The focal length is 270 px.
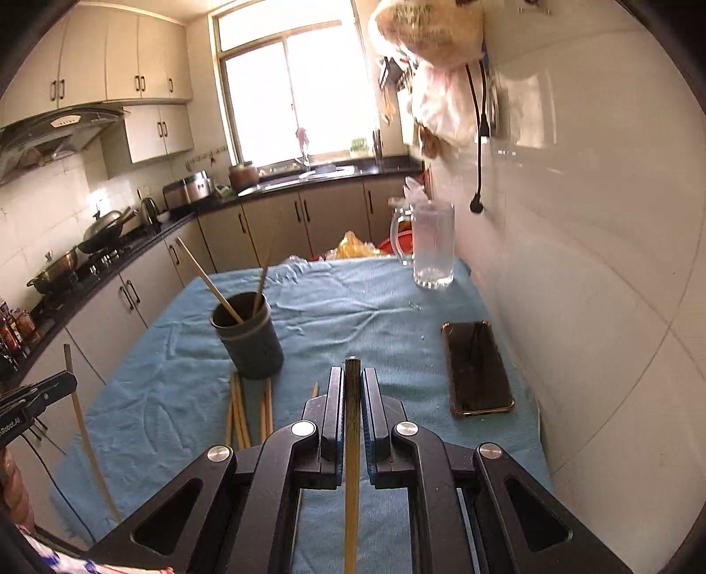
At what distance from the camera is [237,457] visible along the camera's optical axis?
0.207 ft

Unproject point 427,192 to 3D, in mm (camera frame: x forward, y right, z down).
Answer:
(1277, 407, -582)

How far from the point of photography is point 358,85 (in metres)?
1.52

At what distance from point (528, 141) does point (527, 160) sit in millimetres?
39

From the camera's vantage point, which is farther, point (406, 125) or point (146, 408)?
point (406, 125)

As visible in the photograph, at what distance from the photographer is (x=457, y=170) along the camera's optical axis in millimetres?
769

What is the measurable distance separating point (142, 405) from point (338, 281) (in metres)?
0.45

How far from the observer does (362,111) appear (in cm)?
163.6

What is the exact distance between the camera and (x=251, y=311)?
371 mm

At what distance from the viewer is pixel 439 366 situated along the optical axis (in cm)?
34.3

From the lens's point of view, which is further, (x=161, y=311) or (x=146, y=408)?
(x=161, y=311)

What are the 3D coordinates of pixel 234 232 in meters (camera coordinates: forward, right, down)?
(1.586, -0.727, -0.467)

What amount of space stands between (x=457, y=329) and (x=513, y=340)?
0.840ft

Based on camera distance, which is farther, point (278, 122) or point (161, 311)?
point (278, 122)

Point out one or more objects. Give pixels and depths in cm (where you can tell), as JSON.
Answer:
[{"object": "black phone", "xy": [477, 368], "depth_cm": 31.6}, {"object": "glass mug", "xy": [433, 247]}]

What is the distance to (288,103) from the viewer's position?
1.62 meters

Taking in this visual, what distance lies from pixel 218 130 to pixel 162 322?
191.8cm

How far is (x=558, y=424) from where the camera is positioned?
32.1 cm
